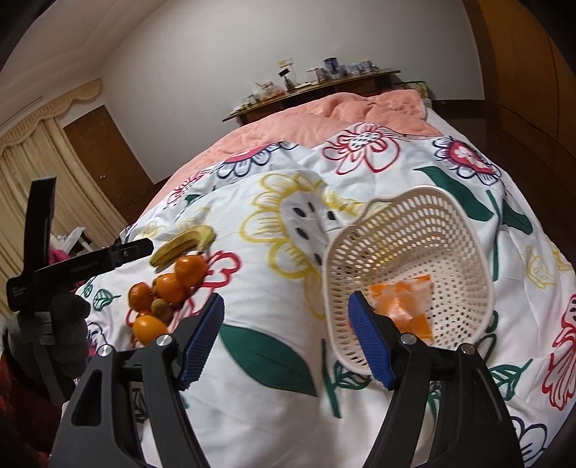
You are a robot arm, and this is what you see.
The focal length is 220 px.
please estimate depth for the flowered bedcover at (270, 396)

12.2 centimetres

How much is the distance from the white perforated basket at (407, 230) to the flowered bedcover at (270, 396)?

22.2 centimetres

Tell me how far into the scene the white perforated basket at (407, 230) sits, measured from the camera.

23.4 centimetres

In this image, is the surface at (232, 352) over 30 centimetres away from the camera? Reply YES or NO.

NO

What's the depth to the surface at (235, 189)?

35.2 centimetres

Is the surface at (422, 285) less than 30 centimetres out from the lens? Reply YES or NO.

YES

